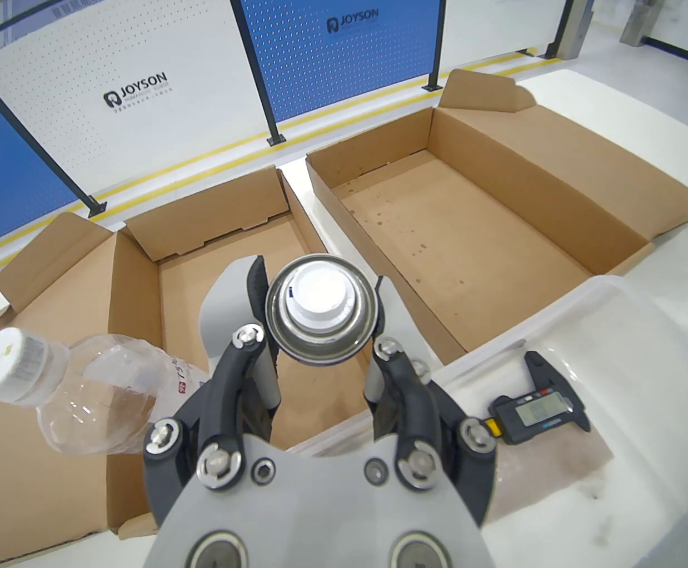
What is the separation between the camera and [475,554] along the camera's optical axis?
47mm

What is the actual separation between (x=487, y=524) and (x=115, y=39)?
2.33 metres

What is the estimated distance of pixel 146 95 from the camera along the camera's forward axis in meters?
1.52

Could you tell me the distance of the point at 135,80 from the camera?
4.727 ft

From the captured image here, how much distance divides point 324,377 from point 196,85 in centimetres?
214.7

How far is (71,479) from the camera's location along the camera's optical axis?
0.17m

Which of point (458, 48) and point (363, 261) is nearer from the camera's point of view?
point (363, 261)

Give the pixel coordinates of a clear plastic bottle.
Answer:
(90, 393)

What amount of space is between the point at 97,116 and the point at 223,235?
79.29 inches

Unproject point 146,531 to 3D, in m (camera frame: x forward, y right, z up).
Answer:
(0.152, -0.129, -0.163)

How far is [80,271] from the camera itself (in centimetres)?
29.5

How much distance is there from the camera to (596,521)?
182 millimetres

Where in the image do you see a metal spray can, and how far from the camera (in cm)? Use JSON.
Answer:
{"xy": [320, 309], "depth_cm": 9.7}

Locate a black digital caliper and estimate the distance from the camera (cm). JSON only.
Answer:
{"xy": [540, 407], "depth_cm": 21.4}

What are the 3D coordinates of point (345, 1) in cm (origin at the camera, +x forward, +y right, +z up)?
(162.6, 1.7, 184.1)

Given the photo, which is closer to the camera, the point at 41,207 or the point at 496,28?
the point at 41,207

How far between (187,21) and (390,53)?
4.747 ft

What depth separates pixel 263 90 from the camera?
1.80 metres

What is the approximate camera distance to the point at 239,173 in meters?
1.88

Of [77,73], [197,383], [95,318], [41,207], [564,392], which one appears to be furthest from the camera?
[41,207]
